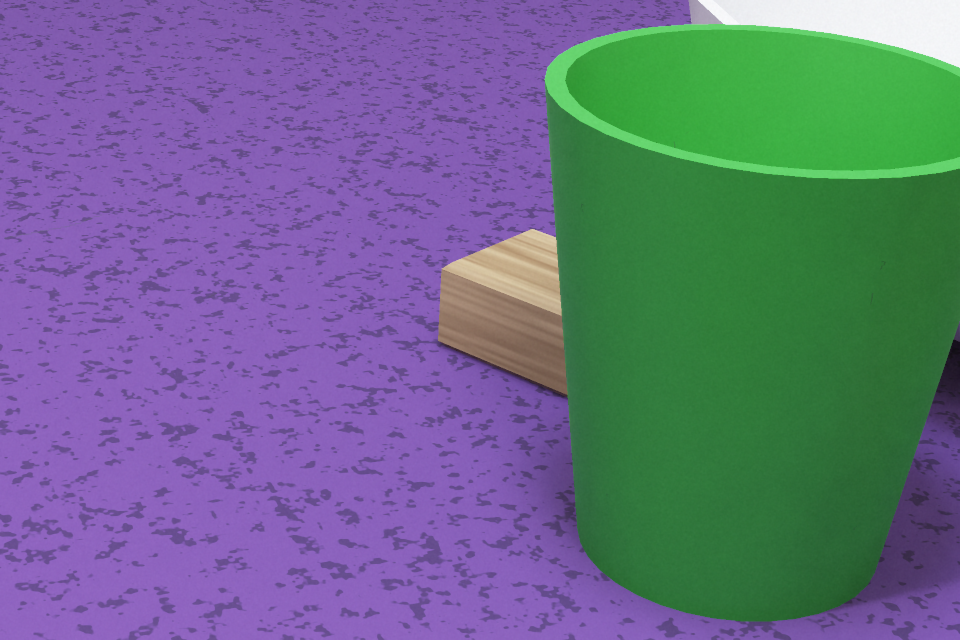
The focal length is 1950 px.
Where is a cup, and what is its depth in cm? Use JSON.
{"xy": [750, 303], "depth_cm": 26.4}
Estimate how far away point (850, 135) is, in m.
0.313
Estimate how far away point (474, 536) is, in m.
0.312
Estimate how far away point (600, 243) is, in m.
0.274
